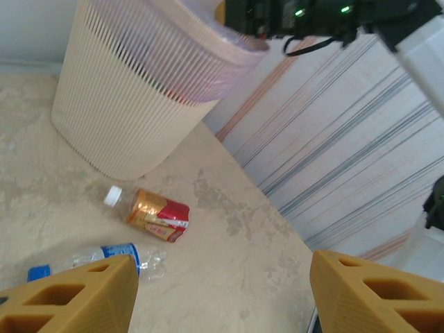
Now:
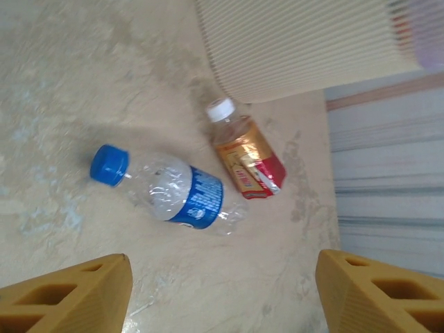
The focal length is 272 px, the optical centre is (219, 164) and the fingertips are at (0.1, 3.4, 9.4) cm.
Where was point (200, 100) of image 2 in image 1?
[99, 196]
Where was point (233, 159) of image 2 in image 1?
[141, 222]
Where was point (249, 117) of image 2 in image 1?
[137, 188]
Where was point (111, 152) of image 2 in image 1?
[36, 271]
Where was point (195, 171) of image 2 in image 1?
[106, 248]
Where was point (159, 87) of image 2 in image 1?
[60, 208]
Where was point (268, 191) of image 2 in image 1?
[180, 228]
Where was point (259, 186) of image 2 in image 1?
[171, 228]
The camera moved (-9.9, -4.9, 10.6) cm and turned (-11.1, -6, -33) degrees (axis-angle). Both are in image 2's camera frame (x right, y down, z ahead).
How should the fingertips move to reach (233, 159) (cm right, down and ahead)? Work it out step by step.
Same point in image 1: (141, 222)
Lens distortion: small
Without the rotation = (141, 222) rotated by (11.1, 6, 33) degrees = (166, 128)
Shift in x = 166 − 233 = -67 px
Pixels from centre = 166 − 219 = -53 px
Depth = (focal length × move right − pixels from centre × move ahead) ÷ shift = (272 × (-9.9) − (-53) × 10.6) ÷ (-67) = (-2692.8 − (-561.8)) ÷ (-67) = -2131 ÷ (-67) = 31.8 cm
Right of the camera = (x − centre x) × depth ÷ focal length = (233 − 219) × 31.8 ÷ 272 = 1.6 cm
Down from the camera = (y − centre y) × depth ÷ focal length = (159 − 164) × 31.8 ÷ 272 = -0.6 cm
Offset = (right, down, depth) − fingertips = (1.6, -0.6, 31.8) − (0.1, 3.4, 9.4) = (1.5, -4.0, 22.4) cm
Between the fingers? no
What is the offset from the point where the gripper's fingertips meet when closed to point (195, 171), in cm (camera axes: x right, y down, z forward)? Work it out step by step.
Same point in image 1: (106, 248)
Lens distortion: small
Without the rotation = (106, 248) rotated by (11.1, 6, 33) degrees = (127, 131)
Shift in x = 127 − 195 = -68 px
Pixels from centre = 127 − 219 = -92 px
Depth = (focal length × move right − pixels from centre × move ahead) ÷ shift = (272 × (-9.9) − (-92) × 10.6) ÷ (-68) = (-2692.8 − (-975.2)) ÷ (-68) = -1717.6 ÷ (-68) = 25.3 cm
Right of the camera = (x − centre x) × depth ÷ focal length = (195 − 219) × 25.3 ÷ 272 = -2.2 cm
Down from the camera = (y − centre y) × depth ÷ focal length = (171 − 164) × 25.3 ÷ 272 = 0.7 cm
Offset = (right, down, depth) − fingertips = (-2.2, 0.7, 25.3) − (0.1, 3.4, 9.4) = (-2.3, -2.7, 15.9) cm
Between the fingers? no
